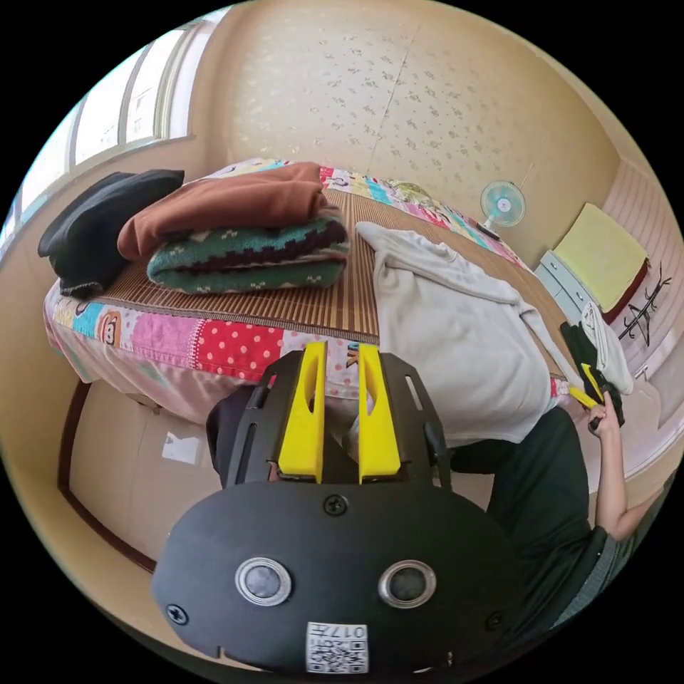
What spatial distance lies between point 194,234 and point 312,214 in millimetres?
162

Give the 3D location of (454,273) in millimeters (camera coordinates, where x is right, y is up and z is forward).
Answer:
(297, 203, 475)

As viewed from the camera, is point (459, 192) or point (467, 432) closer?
point (467, 432)

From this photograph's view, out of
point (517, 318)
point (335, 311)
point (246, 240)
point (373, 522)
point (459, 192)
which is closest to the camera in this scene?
point (373, 522)

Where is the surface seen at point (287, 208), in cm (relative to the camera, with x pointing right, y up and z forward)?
(-6.5, 15.8, 18.8)

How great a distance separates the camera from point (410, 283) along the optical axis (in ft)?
1.271

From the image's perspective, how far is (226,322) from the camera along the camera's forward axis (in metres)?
0.248

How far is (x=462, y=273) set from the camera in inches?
19.46

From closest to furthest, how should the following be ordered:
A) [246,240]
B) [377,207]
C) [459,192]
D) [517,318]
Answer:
[246,240], [517,318], [377,207], [459,192]

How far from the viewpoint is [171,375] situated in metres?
0.238

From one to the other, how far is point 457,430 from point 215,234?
19.89 inches

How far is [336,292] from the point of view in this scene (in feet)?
1.079

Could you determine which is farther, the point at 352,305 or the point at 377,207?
the point at 377,207

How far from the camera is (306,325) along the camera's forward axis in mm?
271

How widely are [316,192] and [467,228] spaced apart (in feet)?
4.803

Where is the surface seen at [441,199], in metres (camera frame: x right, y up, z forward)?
(0.852, 1.323, 1.369)

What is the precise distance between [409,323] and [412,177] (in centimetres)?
172.6

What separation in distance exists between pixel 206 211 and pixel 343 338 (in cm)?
24.1

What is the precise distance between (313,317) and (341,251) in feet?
0.327

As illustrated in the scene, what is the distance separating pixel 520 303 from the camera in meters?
0.503

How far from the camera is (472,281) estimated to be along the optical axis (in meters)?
0.486

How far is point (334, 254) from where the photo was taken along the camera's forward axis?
25.7 centimetres

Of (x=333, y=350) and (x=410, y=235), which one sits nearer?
(x=333, y=350)
